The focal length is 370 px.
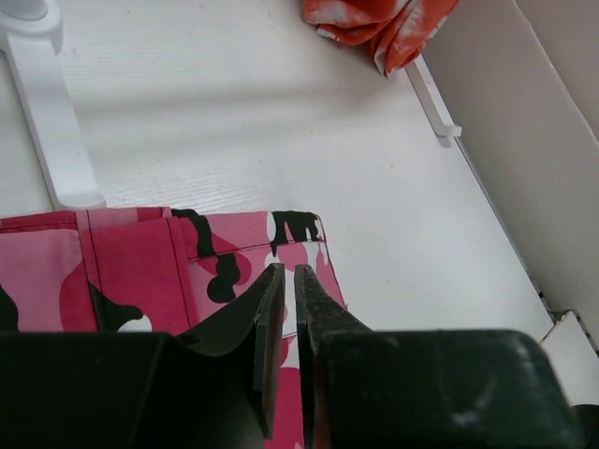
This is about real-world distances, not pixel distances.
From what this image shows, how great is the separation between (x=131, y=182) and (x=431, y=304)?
35.1 cm

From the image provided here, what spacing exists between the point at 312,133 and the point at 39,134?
10.61 inches

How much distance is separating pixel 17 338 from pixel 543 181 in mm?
676

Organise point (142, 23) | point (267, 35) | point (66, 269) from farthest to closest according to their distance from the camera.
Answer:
1. point (267, 35)
2. point (142, 23)
3. point (66, 269)

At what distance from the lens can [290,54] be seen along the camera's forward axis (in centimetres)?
46.4

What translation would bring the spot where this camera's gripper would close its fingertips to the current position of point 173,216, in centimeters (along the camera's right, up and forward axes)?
(-9.0, 2.6, 12.3)

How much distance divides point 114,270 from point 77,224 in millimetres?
39

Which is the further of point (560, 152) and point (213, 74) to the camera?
point (560, 152)

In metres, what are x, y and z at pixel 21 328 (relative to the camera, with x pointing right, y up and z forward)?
(-0.155, -0.054, 0.199)

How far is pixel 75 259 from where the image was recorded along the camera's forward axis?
0.756ft

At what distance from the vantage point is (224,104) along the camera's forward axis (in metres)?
0.386

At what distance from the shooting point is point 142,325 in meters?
0.245

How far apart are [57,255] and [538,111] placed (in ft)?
2.087

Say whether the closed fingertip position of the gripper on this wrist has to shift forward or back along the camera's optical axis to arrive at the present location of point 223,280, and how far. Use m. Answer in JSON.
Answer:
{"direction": "forward", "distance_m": 0.126}

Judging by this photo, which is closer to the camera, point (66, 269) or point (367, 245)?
point (66, 269)

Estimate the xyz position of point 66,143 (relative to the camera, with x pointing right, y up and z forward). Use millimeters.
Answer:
(-177, 65, 273)

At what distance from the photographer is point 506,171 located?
0.604 m

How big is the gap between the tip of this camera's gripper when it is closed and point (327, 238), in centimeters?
24.5

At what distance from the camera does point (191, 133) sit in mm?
354

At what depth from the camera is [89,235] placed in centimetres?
23.8

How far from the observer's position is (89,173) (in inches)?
10.80

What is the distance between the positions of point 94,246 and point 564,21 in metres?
0.639

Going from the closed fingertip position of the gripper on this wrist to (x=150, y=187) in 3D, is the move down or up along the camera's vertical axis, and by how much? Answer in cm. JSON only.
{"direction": "up", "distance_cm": 5.3}

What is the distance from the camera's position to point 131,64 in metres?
0.347

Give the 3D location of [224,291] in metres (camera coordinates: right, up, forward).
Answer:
(-0.059, -0.046, 0.276)

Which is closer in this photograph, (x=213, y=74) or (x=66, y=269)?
(x=66, y=269)

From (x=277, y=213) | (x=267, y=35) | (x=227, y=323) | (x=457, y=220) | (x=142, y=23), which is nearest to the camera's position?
(x=227, y=323)
